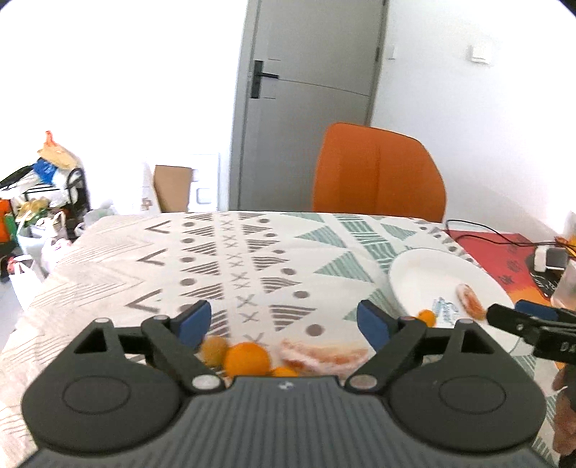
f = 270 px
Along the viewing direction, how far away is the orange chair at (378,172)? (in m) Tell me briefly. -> Depth: 0.775 m.
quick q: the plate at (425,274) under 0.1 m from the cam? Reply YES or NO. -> NO.
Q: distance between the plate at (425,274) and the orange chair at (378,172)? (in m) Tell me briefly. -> 0.506 m or so.
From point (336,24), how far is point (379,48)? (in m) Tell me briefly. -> approx 0.326 m
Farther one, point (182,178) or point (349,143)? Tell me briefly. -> Point (182,178), by depth.
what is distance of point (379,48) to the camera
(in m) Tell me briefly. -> Roughly 1.332 m.
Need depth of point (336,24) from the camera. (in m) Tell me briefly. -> 1.220 m.
